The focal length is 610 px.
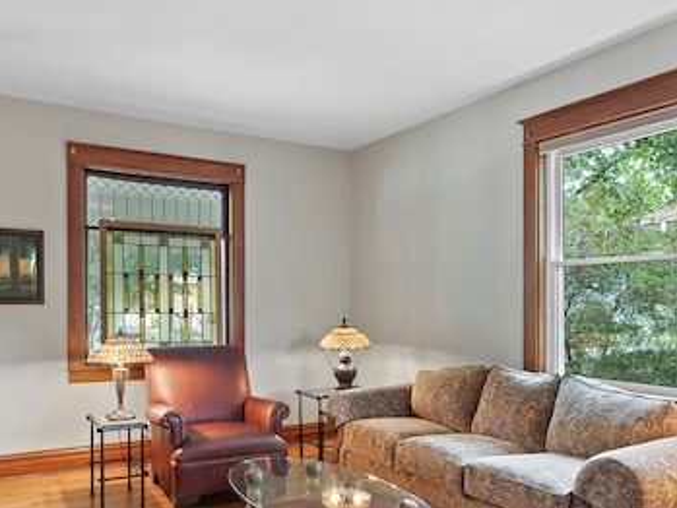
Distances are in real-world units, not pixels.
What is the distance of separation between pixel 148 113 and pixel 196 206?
0.84 meters

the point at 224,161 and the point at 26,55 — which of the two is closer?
the point at 26,55

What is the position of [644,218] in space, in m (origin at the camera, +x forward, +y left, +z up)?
(3.51, -1.73, 0.20)

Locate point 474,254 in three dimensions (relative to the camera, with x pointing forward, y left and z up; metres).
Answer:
(4.49, -0.99, -0.02)

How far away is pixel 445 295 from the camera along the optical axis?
4.74 metres

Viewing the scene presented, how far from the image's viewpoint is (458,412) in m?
3.87

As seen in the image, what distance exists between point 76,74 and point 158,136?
3.37 ft

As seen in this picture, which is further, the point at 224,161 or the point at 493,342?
the point at 224,161

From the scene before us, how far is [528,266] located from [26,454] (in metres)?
3.79

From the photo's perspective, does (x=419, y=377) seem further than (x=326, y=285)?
No

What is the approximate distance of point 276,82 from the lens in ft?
13.9

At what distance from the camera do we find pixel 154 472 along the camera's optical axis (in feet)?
13.3

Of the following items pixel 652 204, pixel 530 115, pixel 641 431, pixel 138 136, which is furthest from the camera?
pixel 138 136

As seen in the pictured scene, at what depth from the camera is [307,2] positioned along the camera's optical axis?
3.14 metres

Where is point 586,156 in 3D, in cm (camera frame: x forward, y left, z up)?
(386, -154, 60)

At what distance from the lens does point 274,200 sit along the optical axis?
5.56 meters

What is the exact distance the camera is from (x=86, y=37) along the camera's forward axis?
11.6ft

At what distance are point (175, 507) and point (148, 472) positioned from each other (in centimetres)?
97

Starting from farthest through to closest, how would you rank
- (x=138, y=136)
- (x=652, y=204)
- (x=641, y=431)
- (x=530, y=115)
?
(x=138, y=136), (x=530, y=115), (x=652, y=204), (x=641, y=431)

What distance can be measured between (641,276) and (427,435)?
1534mm

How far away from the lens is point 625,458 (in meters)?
2.41

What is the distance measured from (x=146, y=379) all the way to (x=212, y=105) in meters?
2.09

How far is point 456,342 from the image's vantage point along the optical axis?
4.61 metres
